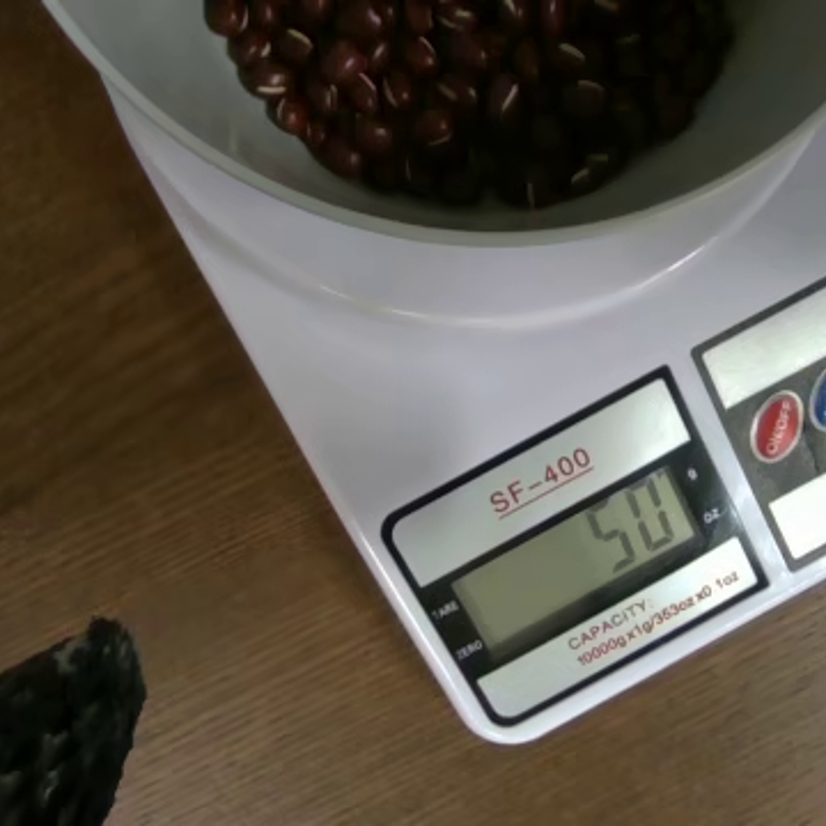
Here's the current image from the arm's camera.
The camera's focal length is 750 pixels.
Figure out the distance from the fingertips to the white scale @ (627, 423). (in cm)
7.2 centimetres, roughly.
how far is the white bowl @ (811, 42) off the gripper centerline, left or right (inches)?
Should be 1.8 inches to the right.
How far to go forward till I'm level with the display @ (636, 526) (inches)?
About 2.4 inches.
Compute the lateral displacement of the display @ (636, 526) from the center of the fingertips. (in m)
Roughly 0.029 metres to the right.
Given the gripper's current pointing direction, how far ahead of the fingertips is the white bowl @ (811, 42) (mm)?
Roughly 47 millimetres ahead of the tips.
